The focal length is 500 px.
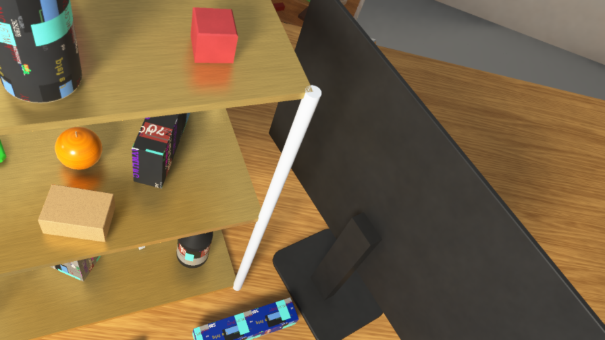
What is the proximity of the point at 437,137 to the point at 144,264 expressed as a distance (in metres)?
0.627

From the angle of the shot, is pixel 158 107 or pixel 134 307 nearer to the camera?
pixel 158 107

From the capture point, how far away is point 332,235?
3.640ft

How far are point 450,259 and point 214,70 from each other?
0.413m

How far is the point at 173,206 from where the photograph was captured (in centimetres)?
73.6

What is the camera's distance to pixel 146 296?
36.96 inches

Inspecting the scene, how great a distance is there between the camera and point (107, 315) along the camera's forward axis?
904 mm

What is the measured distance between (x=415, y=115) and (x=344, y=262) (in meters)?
0.343

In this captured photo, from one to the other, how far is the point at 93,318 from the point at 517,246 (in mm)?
721

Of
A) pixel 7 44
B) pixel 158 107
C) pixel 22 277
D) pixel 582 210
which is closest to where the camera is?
pixel 7 44

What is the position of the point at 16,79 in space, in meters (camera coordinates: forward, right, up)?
(0.412, -0.236, 0.075)

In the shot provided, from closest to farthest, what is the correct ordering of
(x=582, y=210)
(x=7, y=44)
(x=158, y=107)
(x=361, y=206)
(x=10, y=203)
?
1. (x=7, y=44)
2. (x=158, y=107)
3. (x=10, y=203)
4. (x=361, y=206)
5. (x=582, y=210)

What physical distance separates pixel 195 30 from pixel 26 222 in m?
0.381

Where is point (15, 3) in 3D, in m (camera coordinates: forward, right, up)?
(0.350, -0.201, 0.117)

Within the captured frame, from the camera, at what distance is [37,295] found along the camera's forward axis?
0.893 metres

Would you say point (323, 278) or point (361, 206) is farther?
point (323, 278)

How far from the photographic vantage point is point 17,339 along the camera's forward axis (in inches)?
33.37

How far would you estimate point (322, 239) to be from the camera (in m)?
1.098

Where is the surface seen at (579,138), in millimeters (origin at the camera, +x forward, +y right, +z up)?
(1519, 844, 96)

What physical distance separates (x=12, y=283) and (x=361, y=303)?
0.662m

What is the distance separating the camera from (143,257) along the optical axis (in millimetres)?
978

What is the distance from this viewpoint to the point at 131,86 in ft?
1.560

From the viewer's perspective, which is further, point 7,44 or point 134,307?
point 134,307
